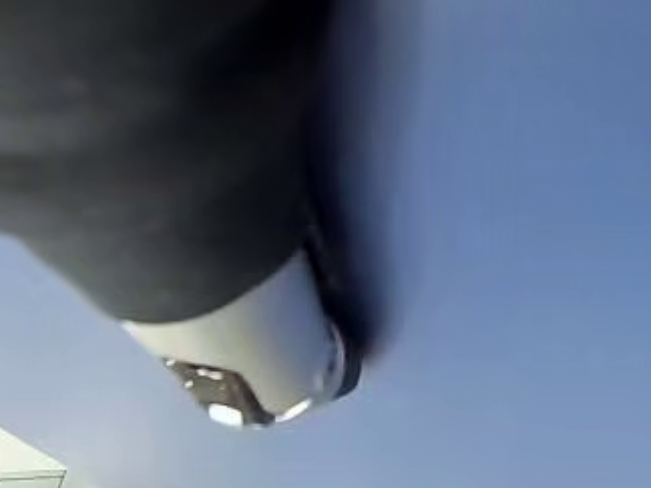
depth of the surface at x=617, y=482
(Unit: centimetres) 8.4 centimetres.
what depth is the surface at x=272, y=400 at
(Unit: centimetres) 8.9 centimetres.
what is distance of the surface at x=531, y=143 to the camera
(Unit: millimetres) 60 millimetres.
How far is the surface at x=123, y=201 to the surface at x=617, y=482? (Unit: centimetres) 7.6 centimetres.
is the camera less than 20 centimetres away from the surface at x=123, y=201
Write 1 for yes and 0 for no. 1
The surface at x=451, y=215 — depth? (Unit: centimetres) 7.0 centimetres.
